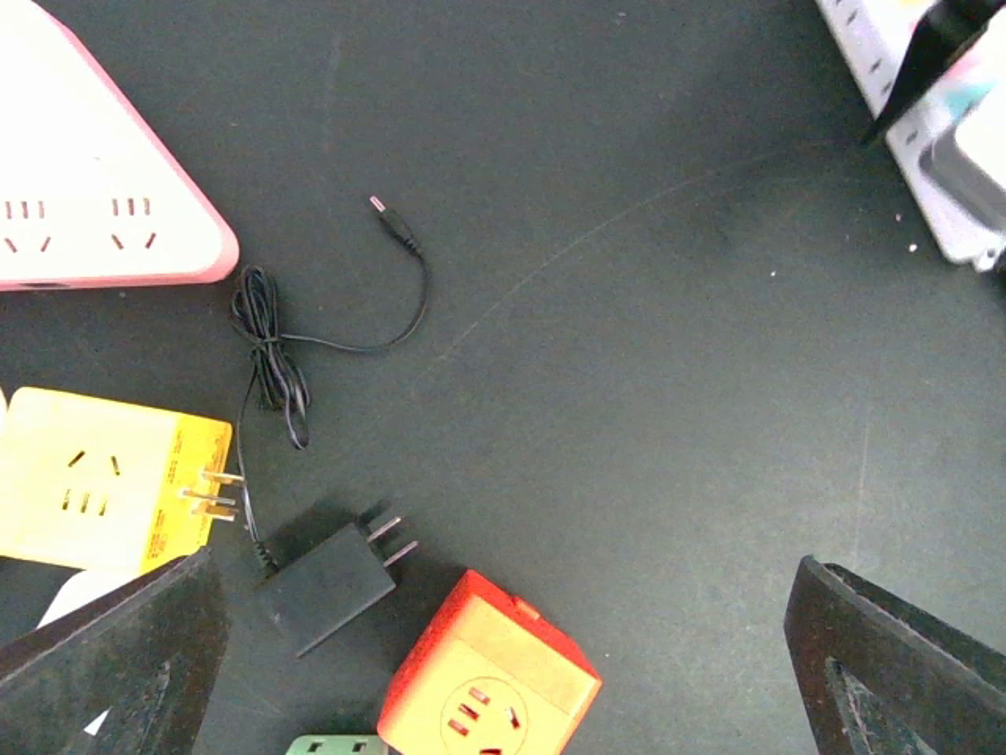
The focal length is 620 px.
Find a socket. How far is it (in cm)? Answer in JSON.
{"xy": [99, 205], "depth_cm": 25.4}
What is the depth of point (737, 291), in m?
0.31
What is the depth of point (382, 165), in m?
0.30
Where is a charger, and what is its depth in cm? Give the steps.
Pixel: (319, 590)
Endpoints: (274, 624), (379, 547)
Apparent size = √((379 - 274)² + (624 - 547)²) = 130 px
Real size ≈ 5.0 cm
Distance from the camera = focal length × real size / apparent size = 620 × 5.0 / 130 = 23.8 cm
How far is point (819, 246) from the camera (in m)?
0.32
